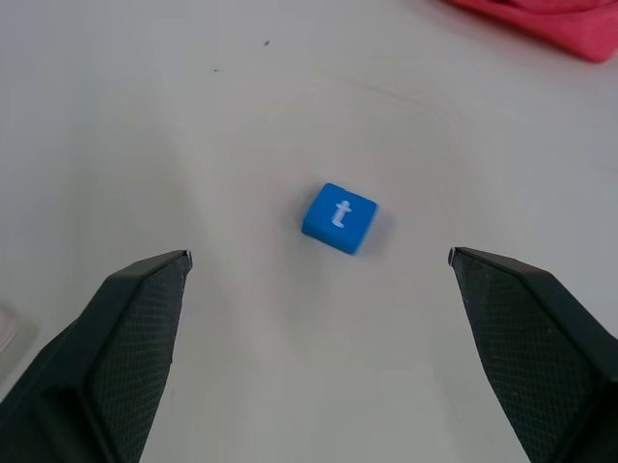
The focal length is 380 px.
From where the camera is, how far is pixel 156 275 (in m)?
0.080

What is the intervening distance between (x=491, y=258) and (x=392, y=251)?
103 millimetres

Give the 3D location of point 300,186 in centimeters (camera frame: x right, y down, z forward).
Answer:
(-0.1, -2.5, 21.6)

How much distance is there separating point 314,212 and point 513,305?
0.131m

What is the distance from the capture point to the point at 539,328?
0.219 feet

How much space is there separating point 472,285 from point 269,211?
5.12 inches

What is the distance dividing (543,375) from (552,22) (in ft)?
1.181

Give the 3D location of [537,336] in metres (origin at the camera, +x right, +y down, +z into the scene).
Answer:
(0.042, 0.019, 0.067)

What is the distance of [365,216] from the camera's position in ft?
0.655

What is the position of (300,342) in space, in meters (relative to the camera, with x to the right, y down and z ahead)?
(-0.001, 0.048, 0.163)

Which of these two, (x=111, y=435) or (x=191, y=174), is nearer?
(x=111, y=435)

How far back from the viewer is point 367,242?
0.195m

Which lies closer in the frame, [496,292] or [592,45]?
[496,292]

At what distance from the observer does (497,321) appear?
8.0 cm

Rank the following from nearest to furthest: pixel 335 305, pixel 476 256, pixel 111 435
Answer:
pixel 111 435
pixel 476 256
pixel 335 305

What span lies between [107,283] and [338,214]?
0.140 meters

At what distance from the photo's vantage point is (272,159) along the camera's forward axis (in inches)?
9.00

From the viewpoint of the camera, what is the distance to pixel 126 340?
0.065 meters

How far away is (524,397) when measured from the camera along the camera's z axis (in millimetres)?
70

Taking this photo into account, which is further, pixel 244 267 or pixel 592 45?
pixel 592 45

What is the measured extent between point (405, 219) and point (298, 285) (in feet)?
0.225

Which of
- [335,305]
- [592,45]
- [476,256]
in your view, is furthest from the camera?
[592,45]

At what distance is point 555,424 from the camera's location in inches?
2.46
